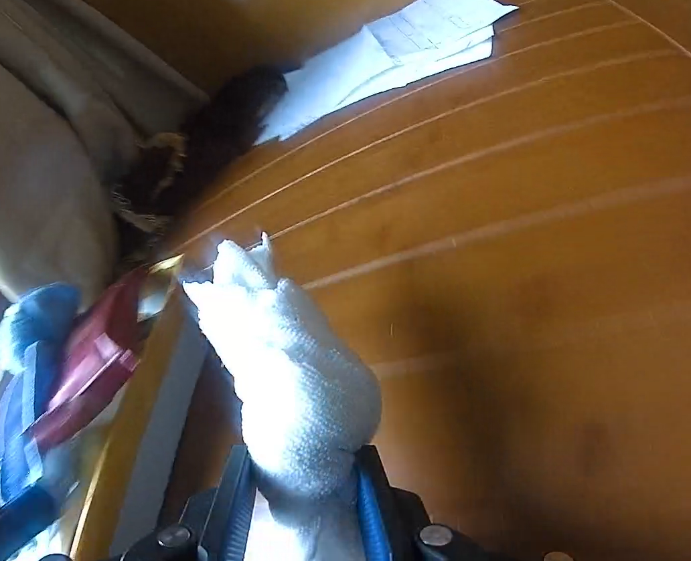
**Question:** What is the distance between the camera and the surface at (446, 271) (centimetres)?
**Answer:** 17.8

**Question:** Would you say the surface at (109, 29) is behind the surface at (24, 49), depth-wise, from the camera's view?
**Answer:** Yes

**Question:** Distance of the surface at (463, 235) from the lens (centimetres)?
**Answer:** 18.5

**Question:** What is the depth value of the surface at (350, 130) (centimetres)?
**Answer:** 33.0

**Question:** Which object has the greater depth, the surface at (518, 177) or the surface at (435, 395)?
**Answer:** surface at (518, 177)

**Question:** I want to know how far the surface at (435, 395) is from the surface at (350, 130). Use centimetres.
**Answer:** 25.1

